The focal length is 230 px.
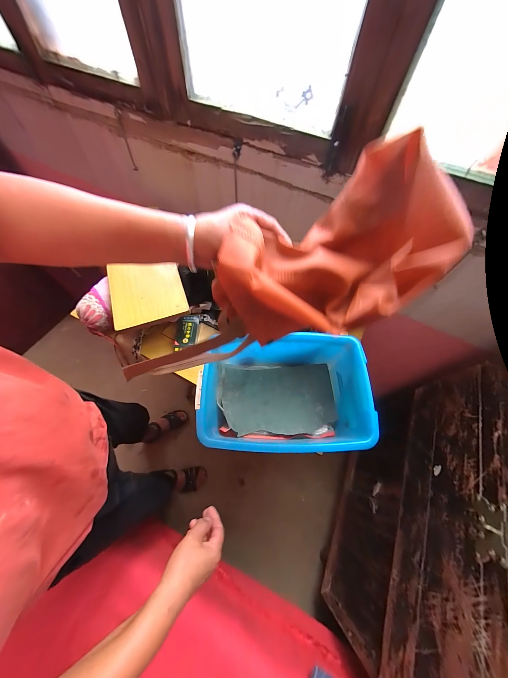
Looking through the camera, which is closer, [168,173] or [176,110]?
[176,110]

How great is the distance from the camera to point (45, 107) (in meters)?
0.675

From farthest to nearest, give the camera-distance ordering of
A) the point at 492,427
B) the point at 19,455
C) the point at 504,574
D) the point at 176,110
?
the point at 176,110
the point at 492,427
the point at 504,574
the point at 19,455

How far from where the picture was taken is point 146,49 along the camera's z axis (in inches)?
16.78

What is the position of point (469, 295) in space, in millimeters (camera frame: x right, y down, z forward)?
(497, -100, 524)

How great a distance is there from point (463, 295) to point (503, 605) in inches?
21.53

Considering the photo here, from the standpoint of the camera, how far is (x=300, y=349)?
0.521m

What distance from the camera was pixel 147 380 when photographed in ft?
3.932

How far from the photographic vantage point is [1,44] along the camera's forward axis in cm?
57.5

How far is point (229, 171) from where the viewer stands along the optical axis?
0.581 metres

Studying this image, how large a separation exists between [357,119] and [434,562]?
860mm

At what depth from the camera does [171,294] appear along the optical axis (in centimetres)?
59.0

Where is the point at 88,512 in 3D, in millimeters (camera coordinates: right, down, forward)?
(-220, 230, 301)

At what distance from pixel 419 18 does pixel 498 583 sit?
818 millimetres

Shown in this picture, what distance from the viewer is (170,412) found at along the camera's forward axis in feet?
3.975

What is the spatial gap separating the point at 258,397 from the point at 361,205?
1.409ft

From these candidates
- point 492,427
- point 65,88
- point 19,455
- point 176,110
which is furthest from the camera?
point 65,88

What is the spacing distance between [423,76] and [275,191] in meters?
0.303

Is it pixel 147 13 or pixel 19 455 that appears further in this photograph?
pixel 147 13

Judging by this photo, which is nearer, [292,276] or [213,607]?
[292,276]

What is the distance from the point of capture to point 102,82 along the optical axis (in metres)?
0.545

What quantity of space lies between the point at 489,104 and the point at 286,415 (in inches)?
27.08

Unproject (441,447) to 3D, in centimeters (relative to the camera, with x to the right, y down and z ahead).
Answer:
(47.0, 27.2, 56.9)
